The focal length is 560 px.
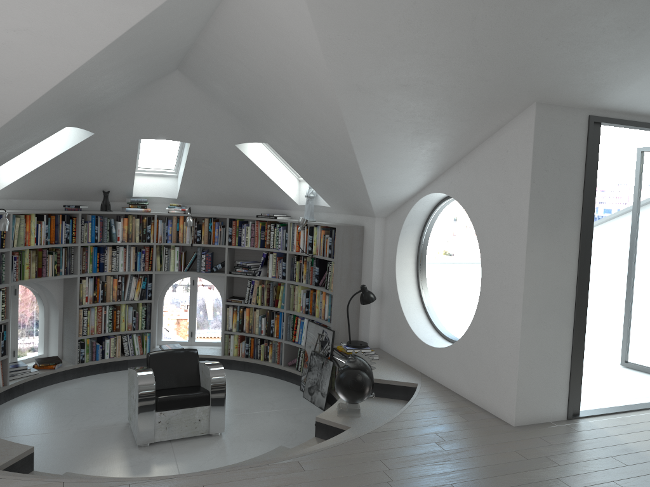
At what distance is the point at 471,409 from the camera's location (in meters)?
4.59

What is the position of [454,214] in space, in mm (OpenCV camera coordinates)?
(7431, -723, 32208)

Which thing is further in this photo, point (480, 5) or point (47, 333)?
point (47, 333)

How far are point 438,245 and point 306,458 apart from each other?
29426 mm

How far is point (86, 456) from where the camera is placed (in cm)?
492

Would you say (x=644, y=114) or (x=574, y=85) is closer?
(x=574, y=85)

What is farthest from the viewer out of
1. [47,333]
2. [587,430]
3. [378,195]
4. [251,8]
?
[47,333]

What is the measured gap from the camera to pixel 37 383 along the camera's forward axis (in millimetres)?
6456

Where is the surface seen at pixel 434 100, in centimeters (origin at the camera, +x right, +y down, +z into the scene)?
(78, -89, 399)

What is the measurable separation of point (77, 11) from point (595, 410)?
473 centimetres

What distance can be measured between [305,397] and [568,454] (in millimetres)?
3374

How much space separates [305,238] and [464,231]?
86.6 ft

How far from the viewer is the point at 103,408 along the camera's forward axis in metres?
6.00

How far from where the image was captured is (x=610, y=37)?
3.49m

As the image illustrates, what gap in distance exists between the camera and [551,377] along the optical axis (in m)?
4.39

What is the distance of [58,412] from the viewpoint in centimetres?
584

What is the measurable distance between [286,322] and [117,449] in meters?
2.64

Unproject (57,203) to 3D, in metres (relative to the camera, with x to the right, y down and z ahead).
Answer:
(-3.28, -0.29, 6.90)

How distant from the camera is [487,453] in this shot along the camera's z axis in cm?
380

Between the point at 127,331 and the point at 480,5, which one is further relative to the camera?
the point at 127,331

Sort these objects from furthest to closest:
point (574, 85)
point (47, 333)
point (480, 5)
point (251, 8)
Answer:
point (47, 333)
point (574, 85)
point (251, 8)
point (480, 5)

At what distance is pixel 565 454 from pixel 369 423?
151 cm

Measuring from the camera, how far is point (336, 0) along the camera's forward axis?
293cm
